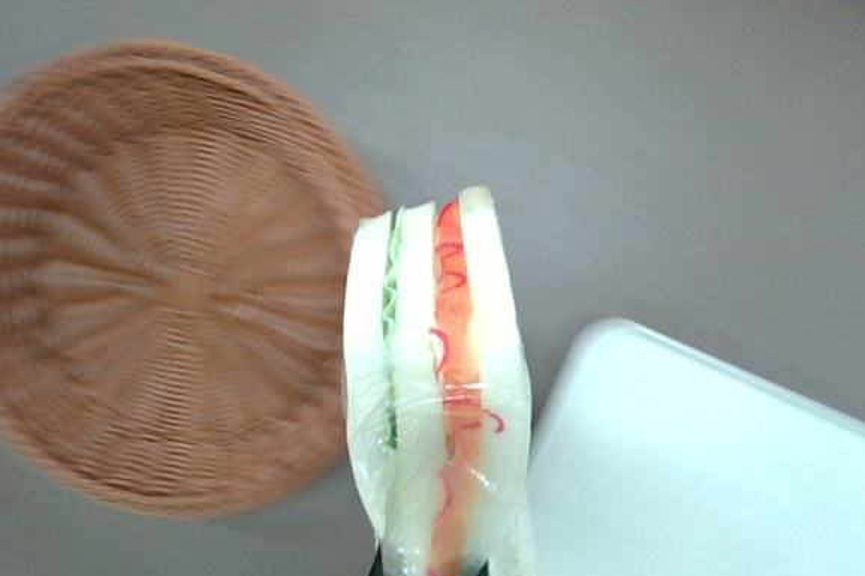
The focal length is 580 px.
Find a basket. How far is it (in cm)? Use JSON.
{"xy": [165, 286], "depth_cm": 39.8}
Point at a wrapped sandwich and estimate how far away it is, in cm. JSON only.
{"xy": [434, 404], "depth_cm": 13.6}
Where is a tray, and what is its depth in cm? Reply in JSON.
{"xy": [747, 524], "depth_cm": 43.0}
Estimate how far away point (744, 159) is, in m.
0.40
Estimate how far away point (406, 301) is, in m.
0.14
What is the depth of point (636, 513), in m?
0.43
